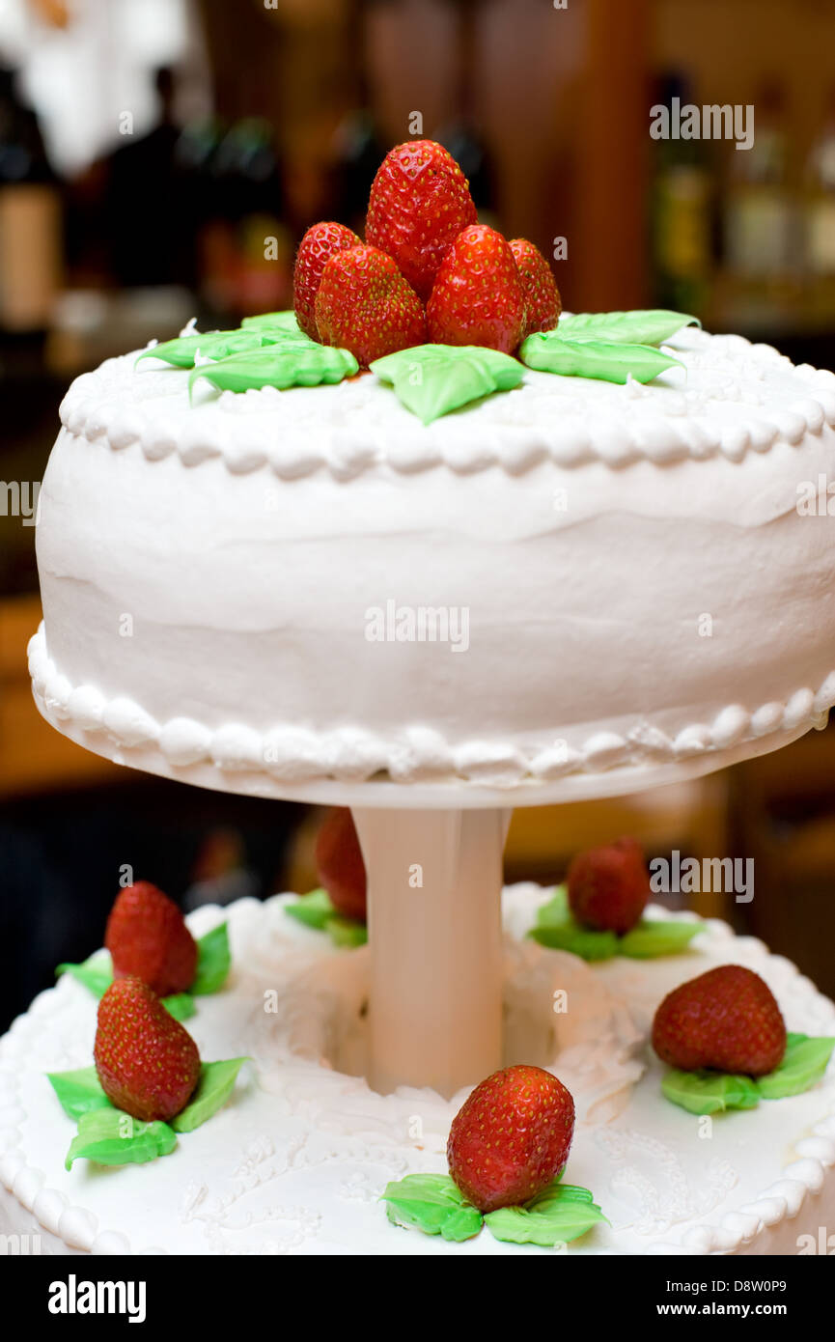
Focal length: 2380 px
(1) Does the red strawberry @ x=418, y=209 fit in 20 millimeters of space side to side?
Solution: nope
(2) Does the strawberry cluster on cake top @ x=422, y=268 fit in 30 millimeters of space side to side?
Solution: nope
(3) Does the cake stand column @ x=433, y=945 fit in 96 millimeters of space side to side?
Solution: yep
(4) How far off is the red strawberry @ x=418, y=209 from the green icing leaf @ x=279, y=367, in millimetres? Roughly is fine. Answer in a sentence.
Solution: As the crow flies, the green icing leaf @ x=279, y=367 to the red strawberry @ x=418, y=209 is 63 millimeters.
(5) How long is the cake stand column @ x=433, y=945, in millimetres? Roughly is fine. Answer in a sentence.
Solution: The object referred to as the cake stand column @ x=433, y=945 is roughly 89 millimeters long.
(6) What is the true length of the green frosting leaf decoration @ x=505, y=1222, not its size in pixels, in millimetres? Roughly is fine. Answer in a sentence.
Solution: The longest side of the green frosting leaf decoration @ x=505, y=1222 is approximately 64 millimeters.
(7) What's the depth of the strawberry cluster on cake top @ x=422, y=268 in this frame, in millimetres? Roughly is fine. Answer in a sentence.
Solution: The strawberry cluster on cake top @ x=422, y=268 has a depth from the camera of 685 millimeters.
